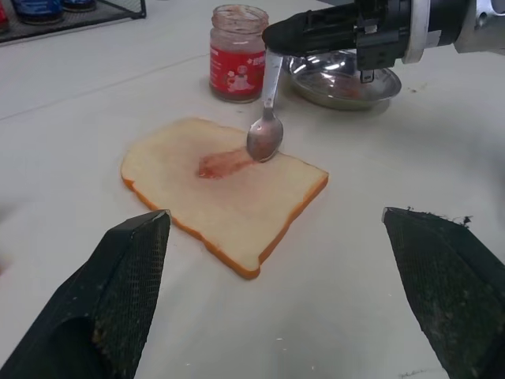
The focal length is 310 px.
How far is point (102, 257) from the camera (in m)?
0.068
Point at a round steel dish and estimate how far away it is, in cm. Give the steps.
Position in the image: (343, 78)
Edge pixels: (289, 80), (399, 80)
Size in pixels = 399 - 289 = 110 px
Real size: about 12.5 cm
Distance from the camera = focal length * real size / size in pixels = 310 * 12.5 / 110 = 35.2 cm
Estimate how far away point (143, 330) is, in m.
0.076
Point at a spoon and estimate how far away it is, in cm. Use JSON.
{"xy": [266, 137], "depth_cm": 23.9}
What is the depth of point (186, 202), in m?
0.206
